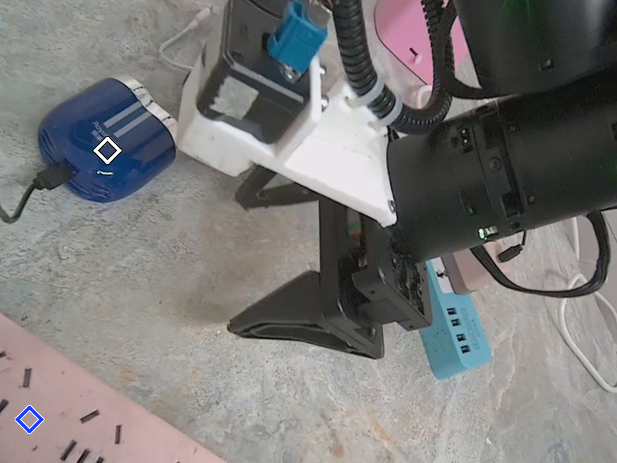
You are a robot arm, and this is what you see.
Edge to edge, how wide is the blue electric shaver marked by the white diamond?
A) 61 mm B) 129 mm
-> A
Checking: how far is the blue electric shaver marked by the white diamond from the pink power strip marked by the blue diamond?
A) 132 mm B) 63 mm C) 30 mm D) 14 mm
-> A
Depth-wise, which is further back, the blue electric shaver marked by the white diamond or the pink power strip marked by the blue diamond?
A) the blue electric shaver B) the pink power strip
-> A
